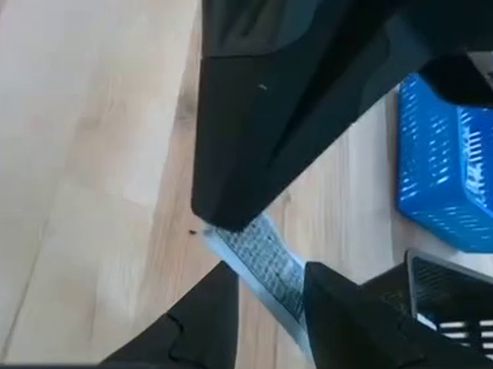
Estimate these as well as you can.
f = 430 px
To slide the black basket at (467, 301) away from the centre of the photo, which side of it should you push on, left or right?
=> Left
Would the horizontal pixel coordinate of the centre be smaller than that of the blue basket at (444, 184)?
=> Yes
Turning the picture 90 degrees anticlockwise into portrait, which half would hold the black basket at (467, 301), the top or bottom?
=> Top
